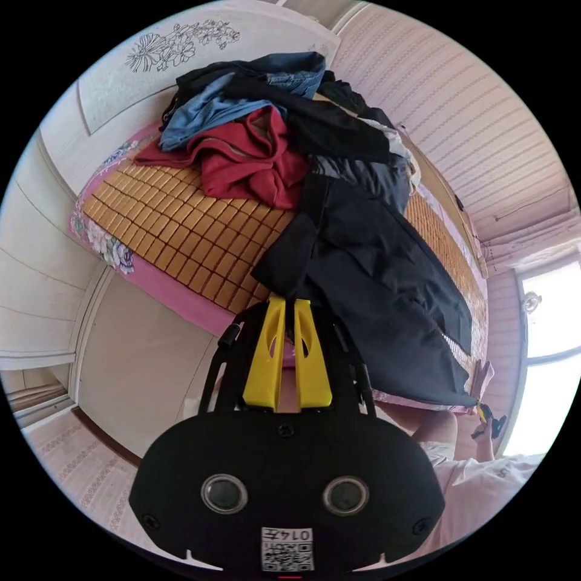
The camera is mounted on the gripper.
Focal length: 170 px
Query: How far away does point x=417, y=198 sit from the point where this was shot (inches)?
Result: ~24.9 inches
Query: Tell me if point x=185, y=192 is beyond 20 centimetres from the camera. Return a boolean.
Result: True
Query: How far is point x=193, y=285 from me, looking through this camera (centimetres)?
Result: ~26.4 centimetres
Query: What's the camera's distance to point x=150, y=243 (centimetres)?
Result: ~24.2 centimetres
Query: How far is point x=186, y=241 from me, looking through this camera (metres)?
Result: ~0.268 metres
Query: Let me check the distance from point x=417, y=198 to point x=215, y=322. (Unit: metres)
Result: ~1.003 metres
